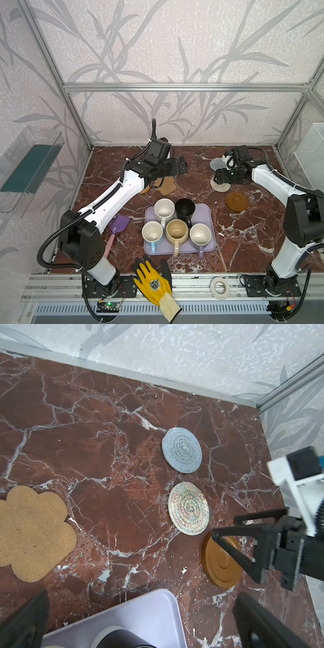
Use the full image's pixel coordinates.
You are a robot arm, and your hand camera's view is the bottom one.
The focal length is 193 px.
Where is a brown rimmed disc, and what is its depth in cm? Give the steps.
Location: (221, 561)
Edge pixels: (202, 547), (235, 584)
Apparent size = √((235 - 202)² + (584 - 547)²) = 50 px
Actual size ≈ 10.6 cm
Depth = focal length · actual size / apparent size = 193 · 10.6 / 50 = 40.9 cm
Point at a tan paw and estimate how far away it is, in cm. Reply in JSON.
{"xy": [26, 533], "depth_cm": 27.2}
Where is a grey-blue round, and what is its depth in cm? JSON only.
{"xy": [182, 449], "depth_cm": 43.6}
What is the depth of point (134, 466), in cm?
37.9
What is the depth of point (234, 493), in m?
0.488
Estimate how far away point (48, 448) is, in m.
0.317
